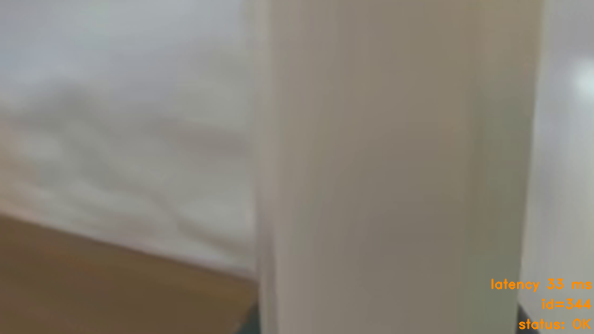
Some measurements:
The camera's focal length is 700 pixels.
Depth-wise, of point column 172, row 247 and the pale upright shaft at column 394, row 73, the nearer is the pale upright shaft at column 394, row 73.
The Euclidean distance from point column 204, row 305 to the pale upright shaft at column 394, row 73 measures 507 millimeters.
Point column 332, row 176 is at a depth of 56 millimeters.
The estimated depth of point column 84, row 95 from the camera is 579 millimeters.
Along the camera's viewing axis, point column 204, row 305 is 542 millimeters out.
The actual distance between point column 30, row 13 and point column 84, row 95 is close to 78 millimeters.
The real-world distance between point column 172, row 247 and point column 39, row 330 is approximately 113 millimeters.
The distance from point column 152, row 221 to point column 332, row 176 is 551 millimeters.
